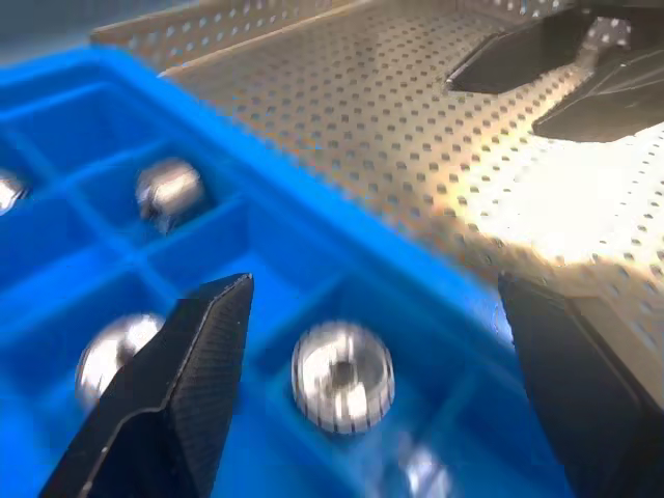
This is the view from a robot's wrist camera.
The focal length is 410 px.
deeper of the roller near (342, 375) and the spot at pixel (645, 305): the spot at pixel (645, 305)
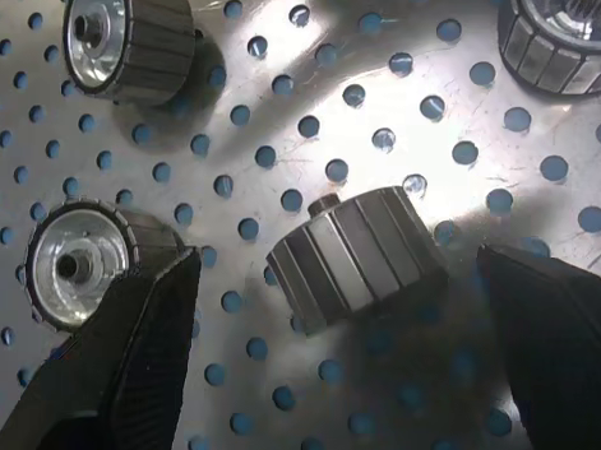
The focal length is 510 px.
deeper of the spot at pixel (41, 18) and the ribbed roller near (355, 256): the spot at pixel (41, 18)
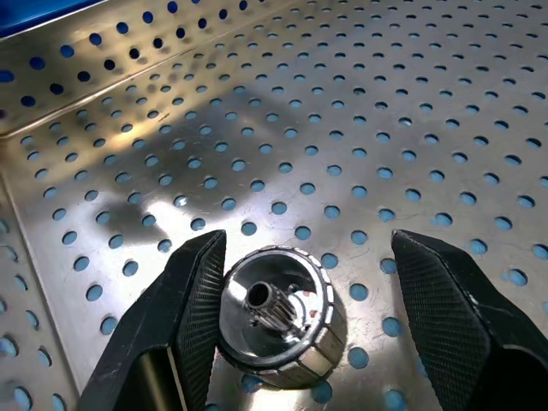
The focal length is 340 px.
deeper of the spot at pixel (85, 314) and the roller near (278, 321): the spot at pixel (85, 314)
